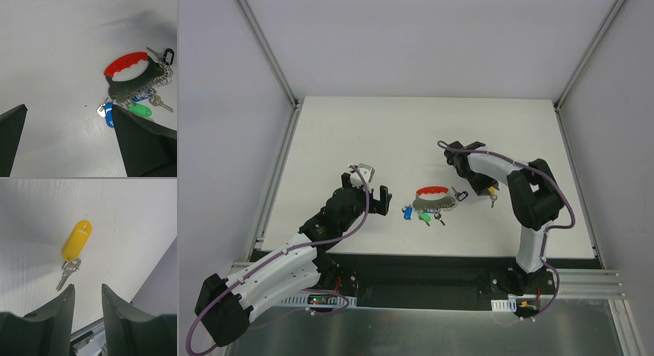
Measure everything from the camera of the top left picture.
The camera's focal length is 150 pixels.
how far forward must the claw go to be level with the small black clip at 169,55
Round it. 19 centimeters
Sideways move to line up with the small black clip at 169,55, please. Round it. 24 centimeters right
